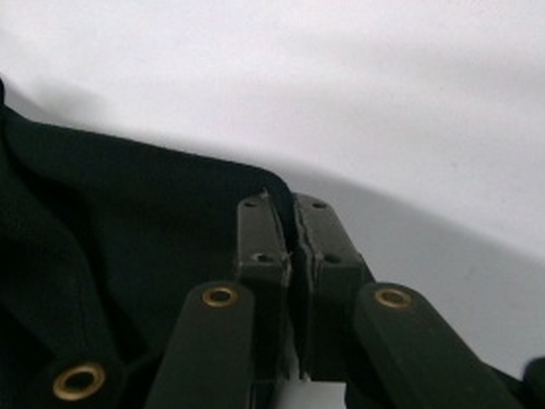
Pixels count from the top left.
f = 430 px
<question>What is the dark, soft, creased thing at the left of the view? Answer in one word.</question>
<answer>Cloth</answer>
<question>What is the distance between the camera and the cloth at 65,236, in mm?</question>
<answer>roughly 141 mm</answer>
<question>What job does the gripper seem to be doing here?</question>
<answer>Gripping the edge of a cloth</answer>
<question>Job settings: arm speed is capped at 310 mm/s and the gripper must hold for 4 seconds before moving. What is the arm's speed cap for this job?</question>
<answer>310 mm/s</answer>
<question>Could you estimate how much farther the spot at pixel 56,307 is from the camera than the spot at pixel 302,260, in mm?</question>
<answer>roughly 52 mm</answer>
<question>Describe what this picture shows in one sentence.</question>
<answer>A black two-fingered gripper is pinching the edge of a dark, creased cloth over a plain white surface.</answer>
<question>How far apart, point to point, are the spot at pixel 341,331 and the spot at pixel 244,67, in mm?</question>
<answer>roughly 131 mm</answer>
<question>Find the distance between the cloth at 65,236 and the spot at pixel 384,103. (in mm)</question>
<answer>roughly 119 mm</answer>
